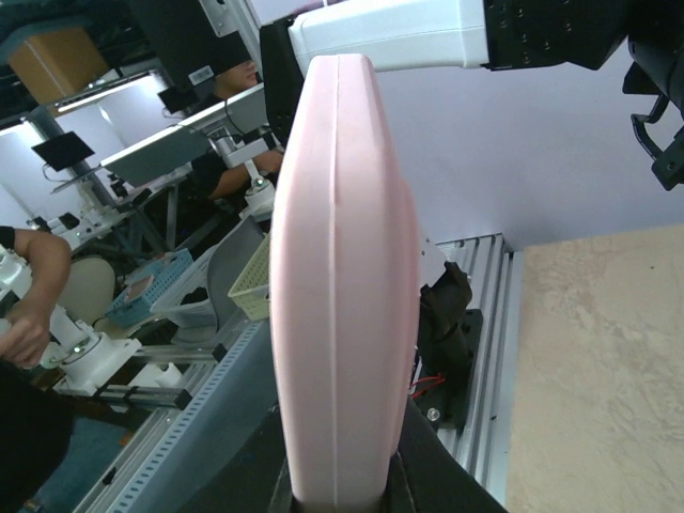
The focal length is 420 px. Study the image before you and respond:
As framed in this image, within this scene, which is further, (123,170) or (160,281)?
(160,281)

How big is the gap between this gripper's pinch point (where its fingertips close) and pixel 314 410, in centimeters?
5.2

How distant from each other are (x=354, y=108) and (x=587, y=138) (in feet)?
2.265

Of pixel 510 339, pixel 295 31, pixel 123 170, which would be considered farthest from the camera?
pixel 123 170

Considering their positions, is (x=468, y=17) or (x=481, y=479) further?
(x=481, y=479)

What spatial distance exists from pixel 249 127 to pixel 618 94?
0.658 metres

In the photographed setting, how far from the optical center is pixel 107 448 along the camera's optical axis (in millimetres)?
793

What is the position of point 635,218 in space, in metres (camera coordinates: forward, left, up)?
(0.665, -0.471, 0.057)

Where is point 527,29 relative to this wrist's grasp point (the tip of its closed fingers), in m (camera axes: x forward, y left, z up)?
(0.138, -0.104, 0.160)

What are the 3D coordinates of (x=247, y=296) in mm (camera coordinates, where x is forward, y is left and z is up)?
(841, 190, -85)

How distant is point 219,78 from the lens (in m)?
0.830

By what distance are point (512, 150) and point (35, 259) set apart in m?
0.977

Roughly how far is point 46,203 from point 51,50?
4.183 ft

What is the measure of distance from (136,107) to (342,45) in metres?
3.765

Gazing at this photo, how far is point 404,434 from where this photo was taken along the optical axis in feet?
0.210

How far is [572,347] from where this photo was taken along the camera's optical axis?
0.506 m

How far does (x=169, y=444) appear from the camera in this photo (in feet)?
2.202

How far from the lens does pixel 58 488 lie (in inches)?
29.87

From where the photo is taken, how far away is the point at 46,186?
10.589 ft

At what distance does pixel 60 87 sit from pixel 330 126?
4224mm

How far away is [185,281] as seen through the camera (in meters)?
1.266

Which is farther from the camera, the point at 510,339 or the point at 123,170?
the point at 123,170

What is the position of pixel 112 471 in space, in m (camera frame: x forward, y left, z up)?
(0.670, 0.372, -0.352)

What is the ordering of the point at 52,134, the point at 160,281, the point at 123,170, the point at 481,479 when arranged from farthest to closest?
the point at 52,134 > the point at 160,281 > the point at 123,170 > the point at 481,479

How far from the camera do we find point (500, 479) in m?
0.414

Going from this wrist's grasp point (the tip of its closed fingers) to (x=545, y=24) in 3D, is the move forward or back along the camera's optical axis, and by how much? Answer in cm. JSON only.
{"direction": "forward", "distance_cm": 13.0}

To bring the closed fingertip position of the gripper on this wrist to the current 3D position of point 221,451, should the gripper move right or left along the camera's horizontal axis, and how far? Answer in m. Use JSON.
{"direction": "left", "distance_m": 0.178}
